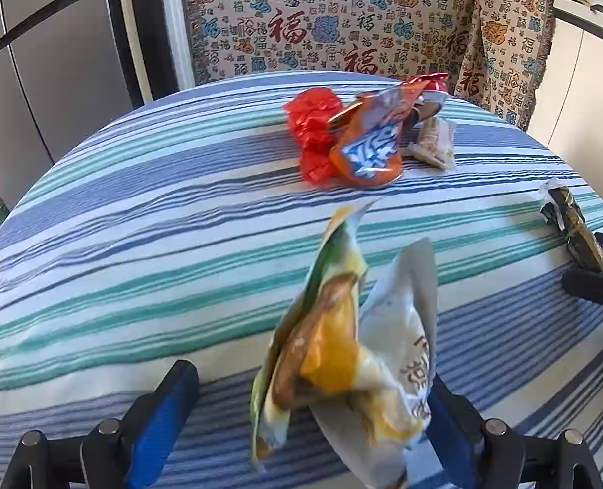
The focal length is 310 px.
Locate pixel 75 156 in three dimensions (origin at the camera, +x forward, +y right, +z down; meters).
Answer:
(0.282, -0.271, -0.116)

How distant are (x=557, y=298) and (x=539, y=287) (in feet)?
0.054

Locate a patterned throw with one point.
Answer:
[331, 11]

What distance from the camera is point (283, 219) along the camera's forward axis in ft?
0.610

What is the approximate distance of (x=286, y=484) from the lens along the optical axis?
0.090 metres

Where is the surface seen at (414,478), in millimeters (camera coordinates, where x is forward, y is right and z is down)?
(88, 46, 92)

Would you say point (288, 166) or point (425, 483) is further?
point (288, 166)

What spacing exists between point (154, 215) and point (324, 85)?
292 mm

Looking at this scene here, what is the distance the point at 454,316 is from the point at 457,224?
0.073m

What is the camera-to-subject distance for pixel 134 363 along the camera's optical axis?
12.3 centimetres

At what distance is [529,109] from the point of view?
0.675 meters

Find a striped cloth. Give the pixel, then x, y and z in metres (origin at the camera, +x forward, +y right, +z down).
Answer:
(156, 244), at (0.174, -0.090, -0.002)

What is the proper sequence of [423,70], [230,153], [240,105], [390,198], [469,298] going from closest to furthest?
[469,298] → [390,198] → [230,153] → [240,105] → [423,70]

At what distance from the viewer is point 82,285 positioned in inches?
6.07

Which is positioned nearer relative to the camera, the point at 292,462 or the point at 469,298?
the point at 292,462

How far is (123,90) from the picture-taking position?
749 mm

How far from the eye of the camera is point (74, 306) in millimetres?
144

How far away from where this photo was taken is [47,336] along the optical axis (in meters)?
0.129

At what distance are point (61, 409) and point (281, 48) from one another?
3.227 feet
